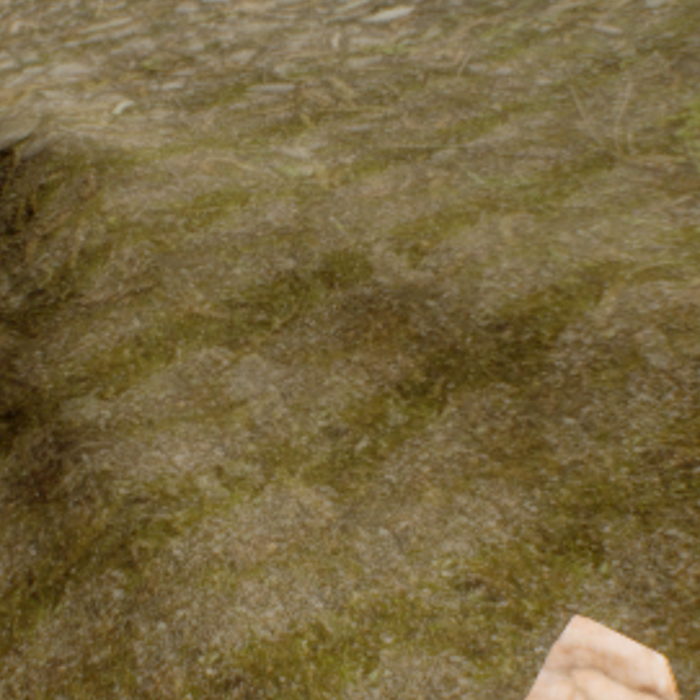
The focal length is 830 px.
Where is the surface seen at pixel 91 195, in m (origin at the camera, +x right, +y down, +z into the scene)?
(-5.54, -3.28, 17.38)

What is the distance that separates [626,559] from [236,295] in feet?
25.8

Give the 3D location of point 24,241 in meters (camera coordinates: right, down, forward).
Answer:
(-7.01, -2.30, 17.35)

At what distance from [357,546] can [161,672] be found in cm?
289

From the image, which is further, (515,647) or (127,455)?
(127,455)

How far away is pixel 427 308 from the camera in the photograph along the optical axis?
13.7 metres

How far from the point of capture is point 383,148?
60.9 ft

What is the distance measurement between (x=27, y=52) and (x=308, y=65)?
10.1 m

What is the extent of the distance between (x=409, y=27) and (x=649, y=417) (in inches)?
684

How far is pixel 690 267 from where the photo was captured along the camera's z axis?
1319 centimetres

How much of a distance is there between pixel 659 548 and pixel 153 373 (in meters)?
8.04

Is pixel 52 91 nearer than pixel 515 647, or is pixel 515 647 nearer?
pixel 515 647

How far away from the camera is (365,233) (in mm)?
15599

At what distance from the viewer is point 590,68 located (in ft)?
65.2

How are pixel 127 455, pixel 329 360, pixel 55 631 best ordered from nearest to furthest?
pixel 55 631 → pixel 127 455 → pixel 329 360

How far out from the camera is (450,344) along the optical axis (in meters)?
13.1

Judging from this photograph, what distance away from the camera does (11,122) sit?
21.7 m

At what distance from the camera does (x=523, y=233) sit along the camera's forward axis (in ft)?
48.6

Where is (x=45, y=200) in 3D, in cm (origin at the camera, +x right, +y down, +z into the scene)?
(-681, -331, 1806)

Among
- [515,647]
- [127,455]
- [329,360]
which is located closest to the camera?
[515,647]

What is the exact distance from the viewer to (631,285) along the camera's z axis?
13087 mm

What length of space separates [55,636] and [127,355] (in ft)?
16.7

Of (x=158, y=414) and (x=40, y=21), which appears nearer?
(x=158, y=414)
